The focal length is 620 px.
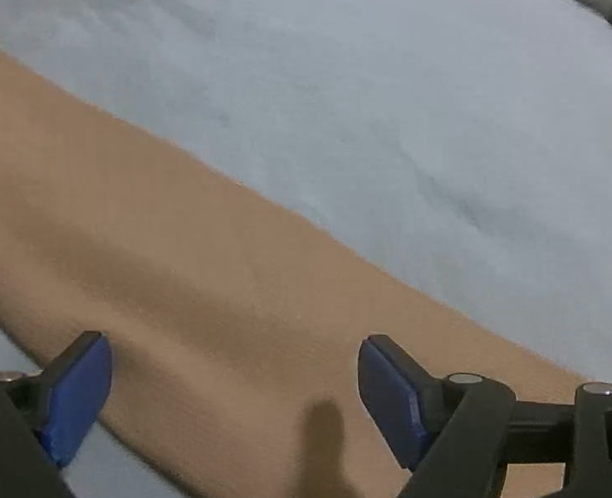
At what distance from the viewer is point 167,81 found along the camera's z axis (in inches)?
10.62

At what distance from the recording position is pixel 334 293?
8.02 inches

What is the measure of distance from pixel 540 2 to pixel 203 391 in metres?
0.720

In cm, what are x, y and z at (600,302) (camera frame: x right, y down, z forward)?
(14.1, 2.7, 27.1)

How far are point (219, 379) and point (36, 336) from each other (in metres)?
0.051

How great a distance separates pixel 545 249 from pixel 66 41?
0.822 ft

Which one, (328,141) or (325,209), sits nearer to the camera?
(325,209)

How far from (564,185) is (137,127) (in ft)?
0.815

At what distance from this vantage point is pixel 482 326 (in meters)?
0.221

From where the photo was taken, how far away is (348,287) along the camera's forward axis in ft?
0.686

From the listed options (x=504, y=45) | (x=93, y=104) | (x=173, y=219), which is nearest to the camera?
(x=173, y=219)

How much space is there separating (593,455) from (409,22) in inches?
16.59

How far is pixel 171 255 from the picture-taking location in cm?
18.4

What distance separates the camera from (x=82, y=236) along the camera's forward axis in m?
0.173

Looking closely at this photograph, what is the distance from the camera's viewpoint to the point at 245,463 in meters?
0.151

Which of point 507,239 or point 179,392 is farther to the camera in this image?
point 507,239

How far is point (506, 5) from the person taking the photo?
615 mm

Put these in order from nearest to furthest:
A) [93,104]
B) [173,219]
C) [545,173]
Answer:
[173,219] < [93,104] < [545,173]

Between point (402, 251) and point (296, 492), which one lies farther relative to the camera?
point (402, 251)

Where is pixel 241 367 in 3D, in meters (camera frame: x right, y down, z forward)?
(-0.018, 0.033, 0.169)

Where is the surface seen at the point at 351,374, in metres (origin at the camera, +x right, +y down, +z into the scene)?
(0.014, 0.037, 0.182)

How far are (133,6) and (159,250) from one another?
0.638 feet

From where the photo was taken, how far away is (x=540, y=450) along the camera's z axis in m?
0.093
